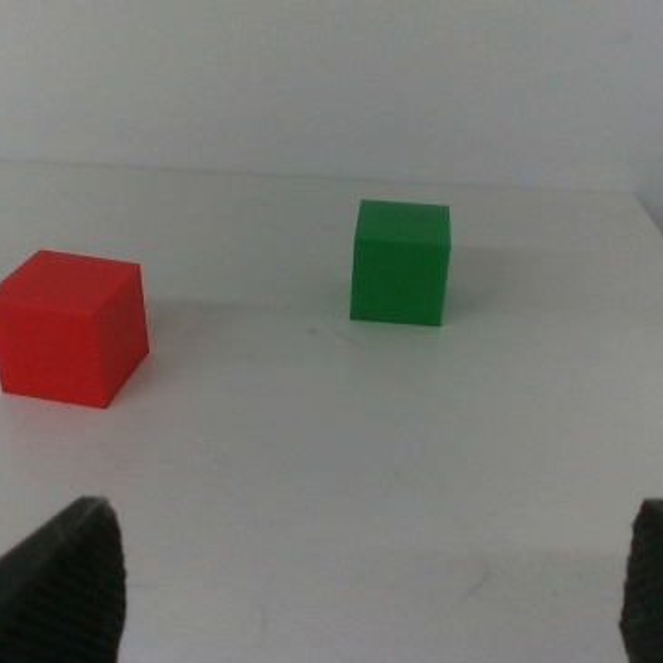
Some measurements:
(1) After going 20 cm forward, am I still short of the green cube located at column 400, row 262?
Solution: yes
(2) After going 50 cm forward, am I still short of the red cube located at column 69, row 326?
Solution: no
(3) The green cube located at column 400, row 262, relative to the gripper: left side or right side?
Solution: right
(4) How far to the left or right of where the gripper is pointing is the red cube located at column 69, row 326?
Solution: left by 12.4 cm
